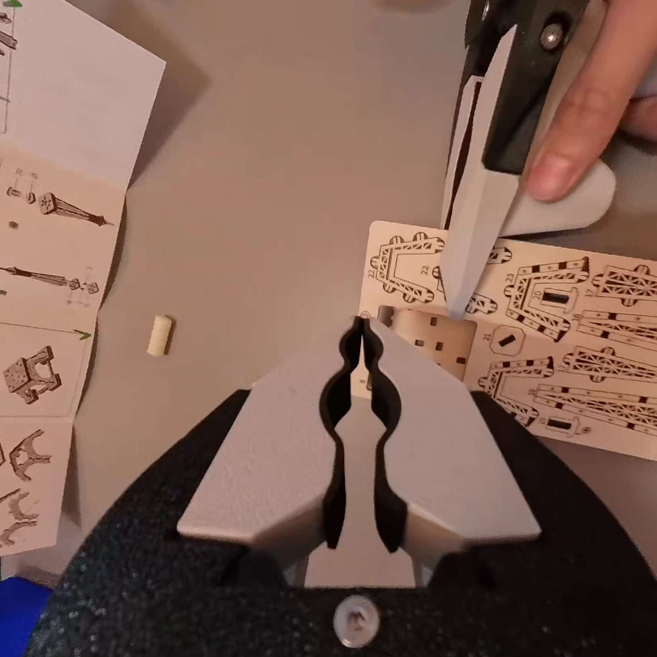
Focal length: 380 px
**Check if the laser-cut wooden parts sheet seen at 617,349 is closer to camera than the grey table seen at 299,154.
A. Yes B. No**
A

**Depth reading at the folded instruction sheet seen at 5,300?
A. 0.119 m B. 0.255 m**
B

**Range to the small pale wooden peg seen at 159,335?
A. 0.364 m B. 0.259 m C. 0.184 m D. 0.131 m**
B

